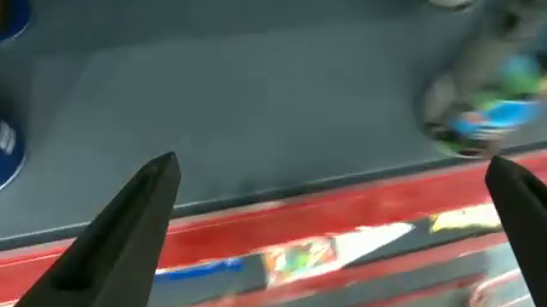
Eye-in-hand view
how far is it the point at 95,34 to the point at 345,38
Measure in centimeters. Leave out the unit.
19.3
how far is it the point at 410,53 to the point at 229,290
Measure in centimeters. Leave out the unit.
45.6
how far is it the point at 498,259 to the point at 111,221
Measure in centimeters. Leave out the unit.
126.6
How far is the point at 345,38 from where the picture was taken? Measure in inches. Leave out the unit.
12.8
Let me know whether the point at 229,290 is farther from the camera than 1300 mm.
No.
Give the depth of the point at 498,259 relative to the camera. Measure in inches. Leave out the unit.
43.5
